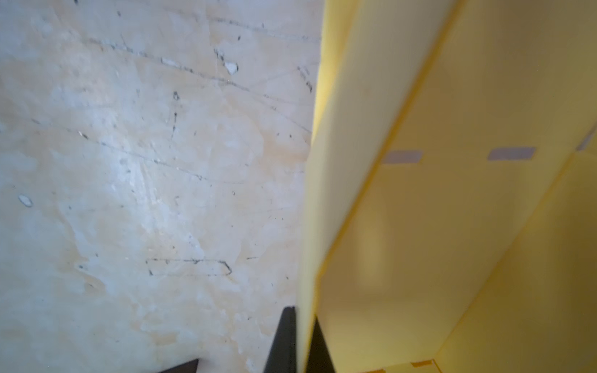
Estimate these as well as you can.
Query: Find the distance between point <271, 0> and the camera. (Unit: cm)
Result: approximately 13.4 centimetres
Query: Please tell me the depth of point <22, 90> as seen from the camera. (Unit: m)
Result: approximately 0.125 metres
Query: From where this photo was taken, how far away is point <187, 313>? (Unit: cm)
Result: approximately 18.3 centimetres
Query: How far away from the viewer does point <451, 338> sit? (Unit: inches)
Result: approximately 6.1 inches
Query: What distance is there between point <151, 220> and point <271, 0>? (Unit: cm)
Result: approximately 14.5 centimetres
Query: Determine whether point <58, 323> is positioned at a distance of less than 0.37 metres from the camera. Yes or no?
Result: yes
